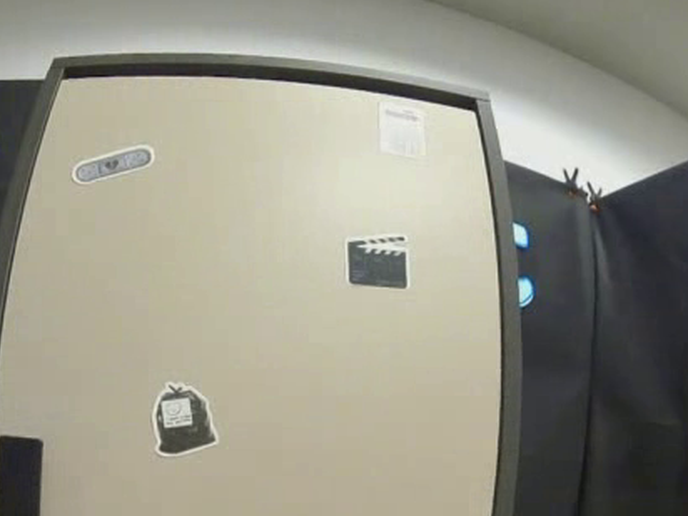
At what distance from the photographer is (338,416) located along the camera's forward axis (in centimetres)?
34.4

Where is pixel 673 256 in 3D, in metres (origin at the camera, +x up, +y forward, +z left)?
(0.058, 0.979, -0.695)

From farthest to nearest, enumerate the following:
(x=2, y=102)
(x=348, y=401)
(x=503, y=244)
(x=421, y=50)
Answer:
(x=421, y=50) → (x=2, y=102) → (x=503, y=244) → (x=348, y=401)

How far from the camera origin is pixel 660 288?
39.04 inches

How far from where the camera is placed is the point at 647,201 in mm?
1074

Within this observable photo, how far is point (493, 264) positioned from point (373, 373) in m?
0.14

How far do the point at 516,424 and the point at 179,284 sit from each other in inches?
10.64

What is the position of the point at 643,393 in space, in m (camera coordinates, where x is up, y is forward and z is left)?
(-0.255, 0.938, -0.623)

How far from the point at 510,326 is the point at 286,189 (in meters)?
0.20

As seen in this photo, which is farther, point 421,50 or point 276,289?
point 421,50

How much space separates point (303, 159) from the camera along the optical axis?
0.42m

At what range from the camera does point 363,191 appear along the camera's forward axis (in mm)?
417

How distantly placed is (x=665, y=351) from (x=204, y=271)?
96.0cm

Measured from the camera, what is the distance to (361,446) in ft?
1.11

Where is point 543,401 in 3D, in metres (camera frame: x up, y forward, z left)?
(-0.285, 0.949, -0.395)

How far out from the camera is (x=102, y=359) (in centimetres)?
32.7

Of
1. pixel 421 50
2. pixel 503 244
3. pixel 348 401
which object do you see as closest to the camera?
pixel 348 401

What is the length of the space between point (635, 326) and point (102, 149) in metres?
1.04

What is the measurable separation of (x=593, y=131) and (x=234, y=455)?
1758 millimetres

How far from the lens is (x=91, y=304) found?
1.117ft

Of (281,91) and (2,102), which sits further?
(2,102)

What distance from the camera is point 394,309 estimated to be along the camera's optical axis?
1.253 feet
